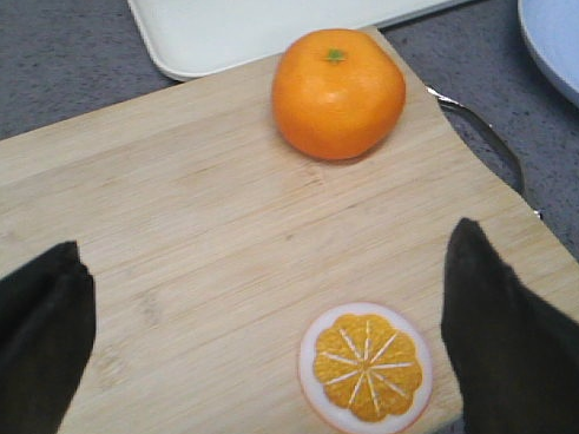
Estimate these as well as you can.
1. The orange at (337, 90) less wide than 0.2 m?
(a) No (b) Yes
b
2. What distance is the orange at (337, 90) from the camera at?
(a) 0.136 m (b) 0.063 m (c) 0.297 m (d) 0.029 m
c
